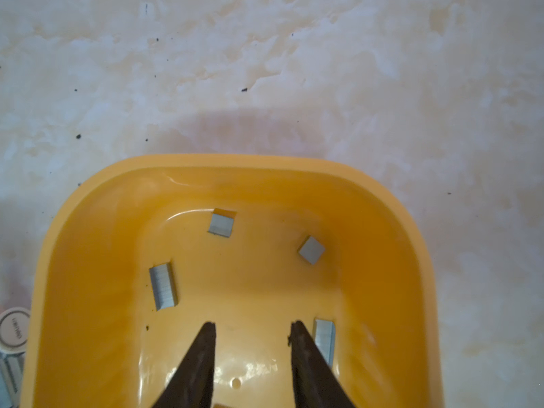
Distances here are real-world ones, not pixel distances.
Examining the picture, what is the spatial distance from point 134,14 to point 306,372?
0.240 m

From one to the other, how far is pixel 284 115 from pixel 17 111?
0.201m

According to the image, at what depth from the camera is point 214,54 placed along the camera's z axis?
0.556ft

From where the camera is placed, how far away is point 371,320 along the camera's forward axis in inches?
5.42

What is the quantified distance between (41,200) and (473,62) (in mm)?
330

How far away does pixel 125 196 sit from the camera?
0.111m

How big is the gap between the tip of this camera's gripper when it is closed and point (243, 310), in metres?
0.061

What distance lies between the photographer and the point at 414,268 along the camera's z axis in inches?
3.92

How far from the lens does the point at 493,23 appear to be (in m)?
0.186

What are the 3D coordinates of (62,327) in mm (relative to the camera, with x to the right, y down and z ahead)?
(-96, 53, 95)

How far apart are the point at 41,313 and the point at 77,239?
30 millimetres

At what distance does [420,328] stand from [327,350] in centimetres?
7.1

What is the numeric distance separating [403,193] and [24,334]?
268mm

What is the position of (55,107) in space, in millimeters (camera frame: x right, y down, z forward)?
(-163, -68, 157)

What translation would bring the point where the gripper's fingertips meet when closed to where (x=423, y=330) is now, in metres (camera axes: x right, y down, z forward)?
(0.070, -0.003, 0.004)

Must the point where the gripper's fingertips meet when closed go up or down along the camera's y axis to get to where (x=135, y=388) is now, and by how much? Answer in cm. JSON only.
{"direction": "down", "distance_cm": 6.2}

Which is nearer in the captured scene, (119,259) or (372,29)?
(119,259)

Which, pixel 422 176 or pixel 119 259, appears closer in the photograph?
pixel 119 259

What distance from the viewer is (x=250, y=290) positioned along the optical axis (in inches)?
6.03

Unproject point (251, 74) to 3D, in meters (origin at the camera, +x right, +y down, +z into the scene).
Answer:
(-0.016, -0.090, 0.170)

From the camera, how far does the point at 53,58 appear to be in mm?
160

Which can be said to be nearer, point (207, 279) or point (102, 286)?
point (102, 286)

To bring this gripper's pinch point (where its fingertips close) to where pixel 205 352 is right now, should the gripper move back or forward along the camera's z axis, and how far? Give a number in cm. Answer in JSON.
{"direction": "back", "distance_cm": 2.0}

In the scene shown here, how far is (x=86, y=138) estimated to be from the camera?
0.157 m

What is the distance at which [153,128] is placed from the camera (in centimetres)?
16.1
